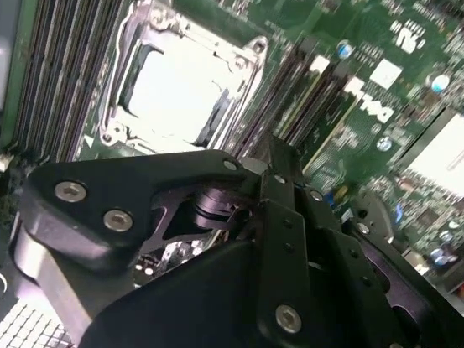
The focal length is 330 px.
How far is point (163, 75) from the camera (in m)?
0.18
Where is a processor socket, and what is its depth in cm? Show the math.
Position in the image: (184, 84)
Edge pixels: (116, 58), (256, 86)
Span in pixels = sqrt((256 - 116)^2 + (86 - 58)^2) = 143 px
Actual span: about 7.8 cm
Depth = focal length * actual span / span in pixels = 330 * 7.8 / 143 = 18.0 cm
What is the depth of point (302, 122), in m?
0.19
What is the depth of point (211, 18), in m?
0.17
